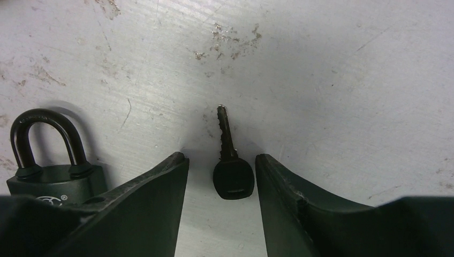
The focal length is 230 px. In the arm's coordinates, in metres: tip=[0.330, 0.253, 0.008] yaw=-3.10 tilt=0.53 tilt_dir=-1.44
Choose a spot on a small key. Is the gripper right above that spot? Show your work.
Small key: at (234, 182)
Where the gripper would land: (220, 156)
Error right in the image ≈ 0.009 m
Error up in the image ≈ -0.015 m
Image right, in the arm's axes = (cos(yaw), sin(yaw)) = (cos(-3.10), sin(-3.10)) = (-0.999, -0.042)
Image up, in the arm's axes = (-sin(yaw), cos(yaw)) = (0.042, -0.999)
Move = error right · image right + error up · image up = 0.009 · (-0.999, -0.042) + (-0.015) · (0.042, -0.999) = (-0.010, 0.015) m
Target = tip + move = (0.330, 0.253) + (-0.010, 0.015) = (0.320, 0.268) m
Distance to move = √((-0.010)² + 0.015²) = 0.018 m
Lined up (within 0.02 m)? 0.018 < 0.02, so yes
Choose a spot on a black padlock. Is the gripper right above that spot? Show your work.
Black padlock: at (60, 184)
Where the gripper would land: (220, 156)
Error right in the image ≈ -0.092 m
Error up in the image ≈ -0.009 m
Image right, in the arm's axes = (cos(yaw), sin(yaw)) = (cos(-3.10), sin(-3.10)) = (-0.999, -0.042)
Image up, in the arm's axes = (-sin(yaw), cos(yaw)) = (0.042, -0.999)
Move = error right · image right + error up · image up = -0.092 · (-0.999, -0.042) + (-0.009) · (0.042, -0.999) = (0.092, 0.013) m
Target = tip + move = (0.330, 0.253) + (0.092, 0.013) = (0.422, 0.266) m
Distance to move = √(0.092² + 0.013²) = 0.093 m
Lined up (within 0.02 m)? 0.093 ≥ 0.02, so no
